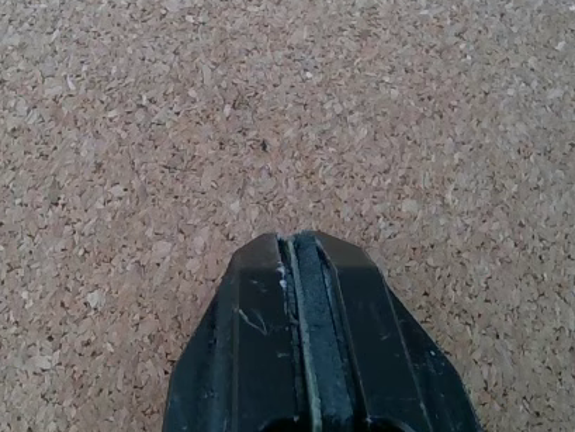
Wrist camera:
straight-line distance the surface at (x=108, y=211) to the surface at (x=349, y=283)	5.5 cm
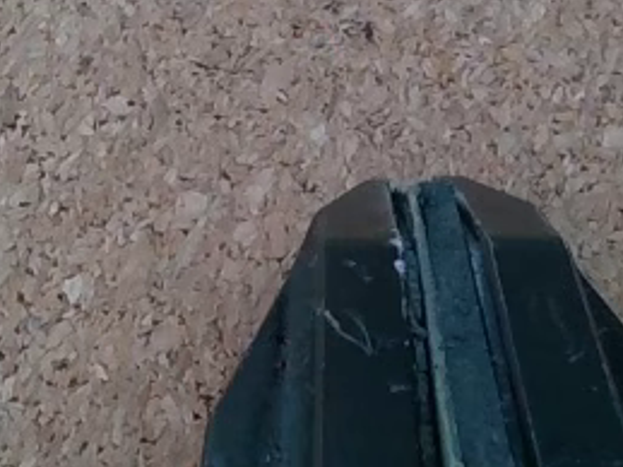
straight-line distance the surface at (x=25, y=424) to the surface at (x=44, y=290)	1.4 cm
